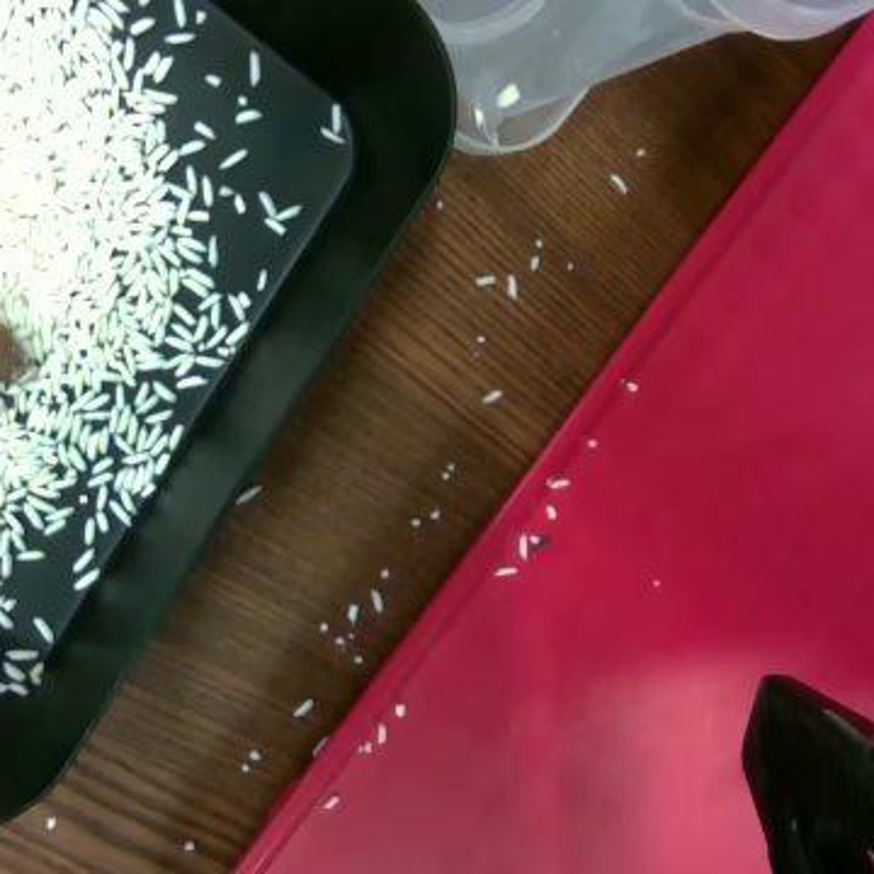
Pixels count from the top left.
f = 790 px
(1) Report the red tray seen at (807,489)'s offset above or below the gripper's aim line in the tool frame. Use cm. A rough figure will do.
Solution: You'd move 5 cm down.
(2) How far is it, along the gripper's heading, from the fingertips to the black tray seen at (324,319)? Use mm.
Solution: 90 mm forward.
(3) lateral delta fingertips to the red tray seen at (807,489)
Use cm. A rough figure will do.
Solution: Roughly 14 cm right.
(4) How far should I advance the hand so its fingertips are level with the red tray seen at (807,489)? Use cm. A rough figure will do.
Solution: The red tray seen at (807,489): 14 cm.
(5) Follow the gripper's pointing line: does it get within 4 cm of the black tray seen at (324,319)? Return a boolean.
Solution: true
